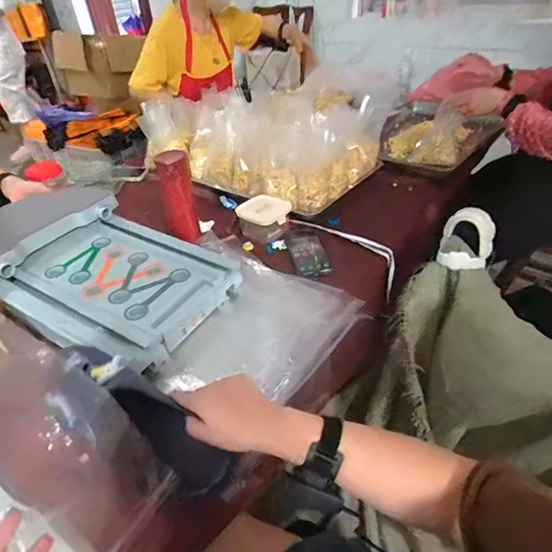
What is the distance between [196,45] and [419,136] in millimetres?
881

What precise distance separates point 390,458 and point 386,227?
0.877m

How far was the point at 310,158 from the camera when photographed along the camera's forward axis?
3.157ft

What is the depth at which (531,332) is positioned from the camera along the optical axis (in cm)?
69.8

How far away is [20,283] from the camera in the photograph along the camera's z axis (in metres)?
0.724

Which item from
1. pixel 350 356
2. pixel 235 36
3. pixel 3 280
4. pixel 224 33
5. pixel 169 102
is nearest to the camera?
pixel 3 280

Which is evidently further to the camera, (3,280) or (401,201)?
(401,201)

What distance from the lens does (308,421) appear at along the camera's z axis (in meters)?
0.428

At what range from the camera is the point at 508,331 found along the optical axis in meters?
0.700

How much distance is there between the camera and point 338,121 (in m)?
1.080

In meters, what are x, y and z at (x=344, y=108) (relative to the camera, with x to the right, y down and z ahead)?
(0.181, -0.444, 1.049)

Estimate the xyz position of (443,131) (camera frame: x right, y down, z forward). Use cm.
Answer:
(51.8, -44.8, 122.3)

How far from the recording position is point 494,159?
1.275m

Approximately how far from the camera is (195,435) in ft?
1.508

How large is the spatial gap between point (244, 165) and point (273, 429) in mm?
789

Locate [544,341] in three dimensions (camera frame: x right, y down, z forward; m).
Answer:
(0.465, 0.114, 0.685)

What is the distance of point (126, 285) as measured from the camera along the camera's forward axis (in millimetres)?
717

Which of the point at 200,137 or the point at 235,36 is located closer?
the point at 200,137

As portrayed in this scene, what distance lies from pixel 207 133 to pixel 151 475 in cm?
94.0

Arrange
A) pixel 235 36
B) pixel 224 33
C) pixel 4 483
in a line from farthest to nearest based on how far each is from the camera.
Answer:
pixel 235 36
pixel 224 33
pixel 4 483

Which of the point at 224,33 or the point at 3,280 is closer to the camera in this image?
the point at 3,280

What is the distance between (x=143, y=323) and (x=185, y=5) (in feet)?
4.273

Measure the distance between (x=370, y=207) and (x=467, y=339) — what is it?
57.4 centimetres
